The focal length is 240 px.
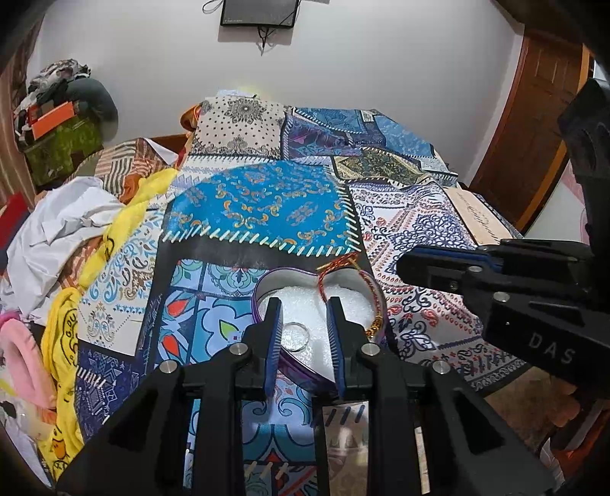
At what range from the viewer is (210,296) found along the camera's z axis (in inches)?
7.28

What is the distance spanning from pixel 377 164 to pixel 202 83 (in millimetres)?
1217

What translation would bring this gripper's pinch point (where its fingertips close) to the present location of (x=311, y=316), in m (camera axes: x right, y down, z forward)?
(0.004, 0.016, 0.035)

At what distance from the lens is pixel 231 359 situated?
71 millimetres

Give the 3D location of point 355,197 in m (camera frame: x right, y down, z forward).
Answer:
(0.067, -0.067, 0.313)

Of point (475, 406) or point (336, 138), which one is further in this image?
point (336, 138)

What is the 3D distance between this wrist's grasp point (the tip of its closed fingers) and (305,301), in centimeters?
4.5

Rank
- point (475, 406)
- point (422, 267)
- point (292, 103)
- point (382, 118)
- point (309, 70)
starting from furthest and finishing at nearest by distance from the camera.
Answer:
point (292, 103)
point (309, 70)
point (382, 118)
point (422, 267)
point (475, 406)

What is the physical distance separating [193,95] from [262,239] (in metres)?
1.366

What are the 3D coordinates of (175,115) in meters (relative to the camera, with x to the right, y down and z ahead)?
(-0.807, -0.807, 1.117)

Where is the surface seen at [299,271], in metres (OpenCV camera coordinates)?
(-0.005, 0.020, 0.185)

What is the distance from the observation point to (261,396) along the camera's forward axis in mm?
65

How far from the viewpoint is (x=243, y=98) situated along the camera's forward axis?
51.5 centimetres

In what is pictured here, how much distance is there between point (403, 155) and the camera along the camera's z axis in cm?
59.8

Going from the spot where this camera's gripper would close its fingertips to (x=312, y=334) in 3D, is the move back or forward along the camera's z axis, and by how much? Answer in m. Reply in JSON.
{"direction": "forward", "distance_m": 0.024}

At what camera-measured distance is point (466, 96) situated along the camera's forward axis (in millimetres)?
1260

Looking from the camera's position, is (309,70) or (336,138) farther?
(309,70)

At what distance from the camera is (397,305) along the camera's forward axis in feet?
0.633

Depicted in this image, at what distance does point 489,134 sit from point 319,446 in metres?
2.471

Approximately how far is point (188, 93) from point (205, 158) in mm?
1026

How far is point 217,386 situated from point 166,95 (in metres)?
1.562

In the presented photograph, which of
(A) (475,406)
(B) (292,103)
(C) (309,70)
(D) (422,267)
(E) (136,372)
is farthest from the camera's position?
(B) (292,103)

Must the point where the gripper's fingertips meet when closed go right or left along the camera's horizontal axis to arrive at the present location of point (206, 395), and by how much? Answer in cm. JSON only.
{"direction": "left", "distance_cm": 2.9}

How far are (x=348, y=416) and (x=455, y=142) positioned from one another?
2189 millimetres

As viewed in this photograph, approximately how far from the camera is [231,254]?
0.214 meters

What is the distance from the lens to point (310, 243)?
25.2 centimetres

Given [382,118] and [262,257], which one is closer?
[262,257]
